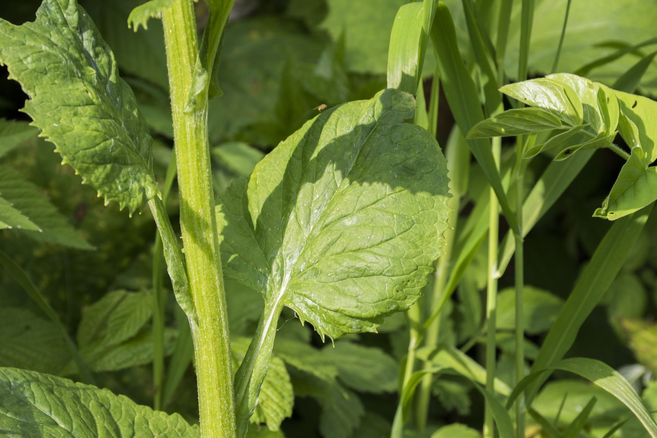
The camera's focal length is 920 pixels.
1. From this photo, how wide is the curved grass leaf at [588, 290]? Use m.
0.014
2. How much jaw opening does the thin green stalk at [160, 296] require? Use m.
0.006
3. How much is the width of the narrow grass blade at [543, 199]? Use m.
0.014
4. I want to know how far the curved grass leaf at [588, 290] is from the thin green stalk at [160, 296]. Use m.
0.216
